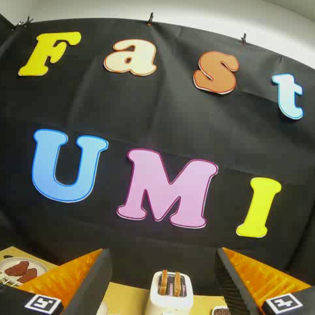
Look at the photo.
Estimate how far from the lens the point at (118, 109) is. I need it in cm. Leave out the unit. 81.6
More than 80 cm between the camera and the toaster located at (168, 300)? No
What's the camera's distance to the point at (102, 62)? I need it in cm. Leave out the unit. 84.4
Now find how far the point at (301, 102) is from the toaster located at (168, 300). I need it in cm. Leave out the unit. 112.9
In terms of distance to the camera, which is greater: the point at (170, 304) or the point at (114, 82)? point at (114, 82)
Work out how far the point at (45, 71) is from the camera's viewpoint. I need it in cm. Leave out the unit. 82.9
